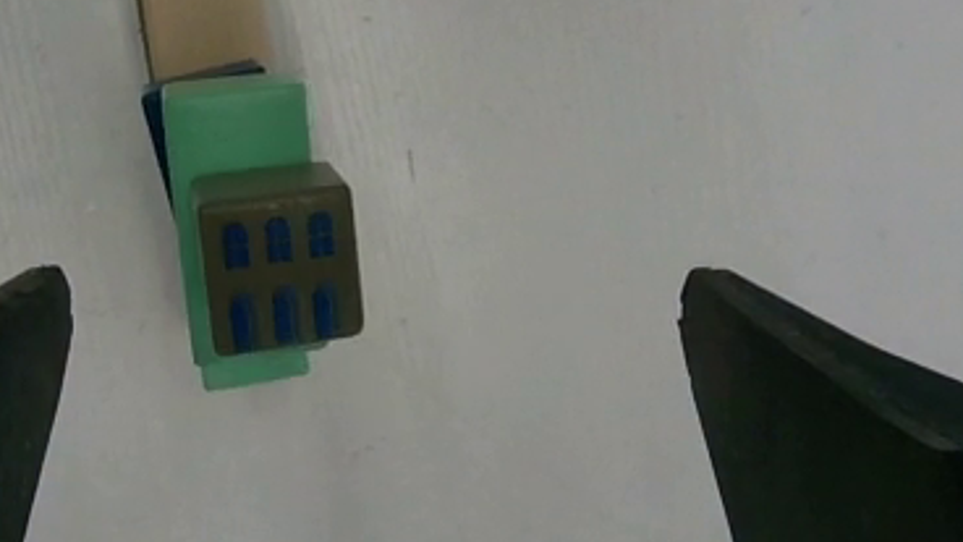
> Which way must the camera pan, left or right, for the tan bar to leave the frame without ever passing the middle?
right
> Would moving the gripper left in the camera's view bring it closer to the tan bar?
yes
> If the green block at 244,126 had to be moved to sit on the centre marker, should it go right or left?
right
